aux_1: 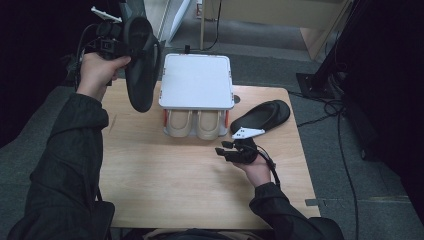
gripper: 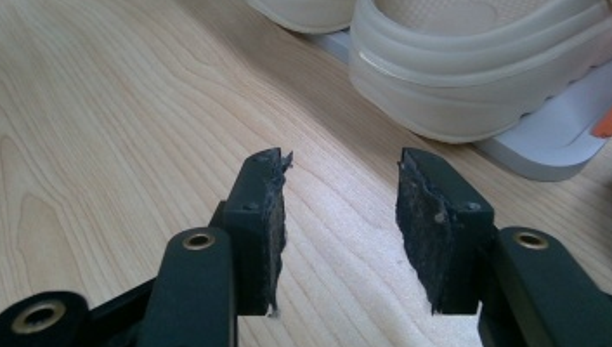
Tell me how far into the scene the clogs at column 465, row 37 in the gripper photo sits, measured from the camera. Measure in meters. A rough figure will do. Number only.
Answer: 0.13
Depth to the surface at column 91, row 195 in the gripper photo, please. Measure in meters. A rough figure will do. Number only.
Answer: 0.21
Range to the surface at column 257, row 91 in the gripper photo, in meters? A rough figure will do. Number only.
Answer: 0.23
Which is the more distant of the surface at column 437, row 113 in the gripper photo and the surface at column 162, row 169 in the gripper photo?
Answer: surface at column 162, row 169 in the gripper photo
